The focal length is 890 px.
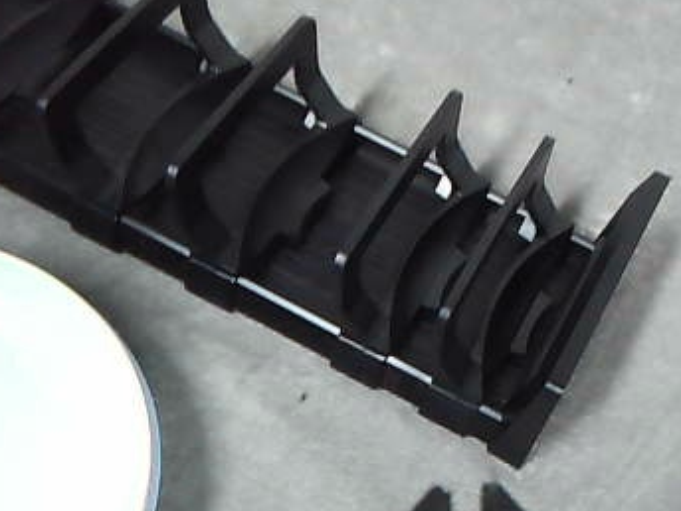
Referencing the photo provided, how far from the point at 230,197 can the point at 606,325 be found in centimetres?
18.5

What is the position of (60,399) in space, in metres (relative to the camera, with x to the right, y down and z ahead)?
(-0.114, 0.060, 0.385)

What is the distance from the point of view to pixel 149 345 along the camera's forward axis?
1.314 ft

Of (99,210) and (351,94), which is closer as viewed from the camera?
(99,210)

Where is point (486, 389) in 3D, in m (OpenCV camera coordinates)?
(0.061, 0.056, 0.369)

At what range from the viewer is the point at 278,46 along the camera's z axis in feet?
1.293

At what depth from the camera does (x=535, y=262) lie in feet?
1.308

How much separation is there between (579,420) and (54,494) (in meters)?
0.219

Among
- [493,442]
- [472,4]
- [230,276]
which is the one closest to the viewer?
[493,442]

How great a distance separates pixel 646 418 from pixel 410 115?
0.657ft

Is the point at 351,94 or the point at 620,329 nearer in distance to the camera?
the point at 620,329

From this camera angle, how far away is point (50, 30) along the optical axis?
46.3 centimetres

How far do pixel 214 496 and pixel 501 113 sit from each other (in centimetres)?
25.0

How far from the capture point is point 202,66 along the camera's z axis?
45.6cm

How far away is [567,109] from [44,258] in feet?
0.904

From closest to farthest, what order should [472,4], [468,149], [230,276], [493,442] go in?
[493,442]
[230,276]
[468,149]
[472,4]

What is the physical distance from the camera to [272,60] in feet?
1.278

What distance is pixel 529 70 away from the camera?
1.640 feet

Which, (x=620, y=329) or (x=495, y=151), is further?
(x=495, y=151)

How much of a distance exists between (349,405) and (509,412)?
0.074 metres

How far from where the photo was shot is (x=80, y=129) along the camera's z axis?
16.54 inches

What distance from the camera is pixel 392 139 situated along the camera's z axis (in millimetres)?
468

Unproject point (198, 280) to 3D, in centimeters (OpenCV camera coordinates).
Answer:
(-6.1, 1.1, 40.5)
